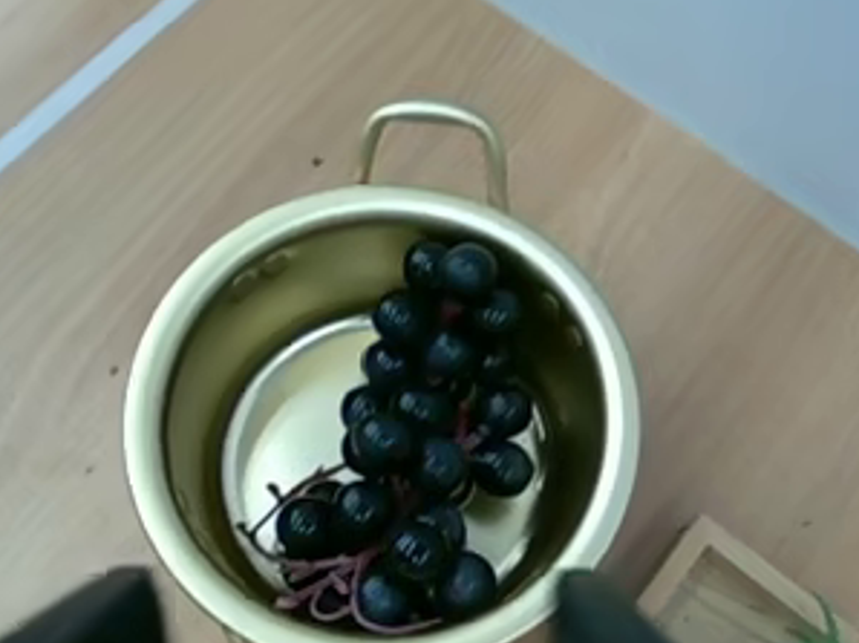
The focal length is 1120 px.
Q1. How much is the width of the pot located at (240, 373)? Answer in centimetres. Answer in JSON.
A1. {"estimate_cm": 16.4}

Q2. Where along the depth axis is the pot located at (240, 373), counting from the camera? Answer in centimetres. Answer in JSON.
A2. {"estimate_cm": 42.0}

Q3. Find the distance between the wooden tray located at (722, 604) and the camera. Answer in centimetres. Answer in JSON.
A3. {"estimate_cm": 40.6}

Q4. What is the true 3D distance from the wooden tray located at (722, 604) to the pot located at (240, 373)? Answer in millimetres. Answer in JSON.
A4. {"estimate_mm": 197}

